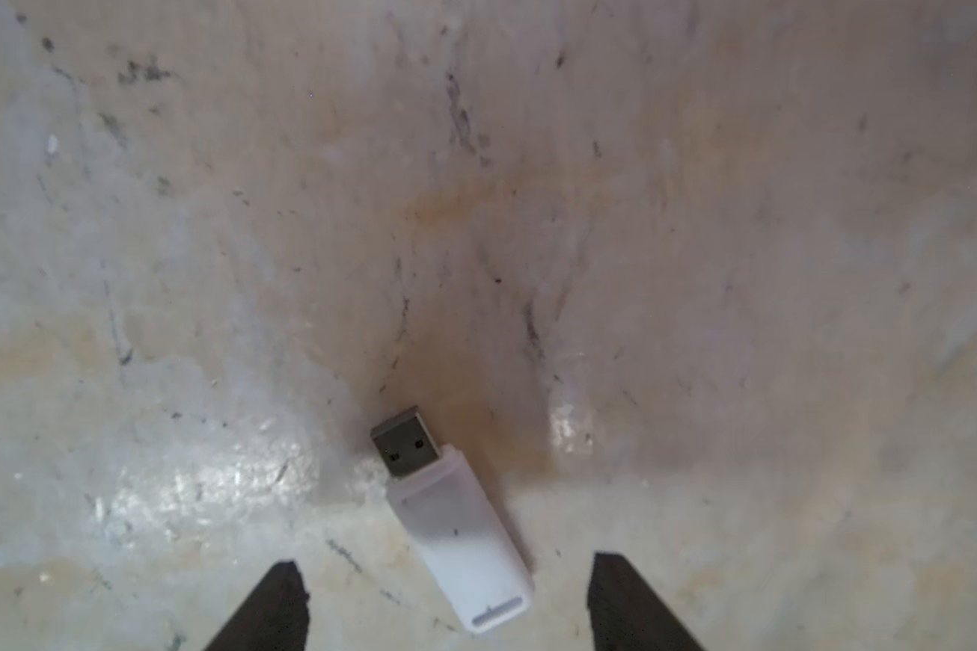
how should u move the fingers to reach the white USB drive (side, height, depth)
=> 0.0 inches to the left, 0.1 inches up and 0.8 inches forward in the gripper frame.
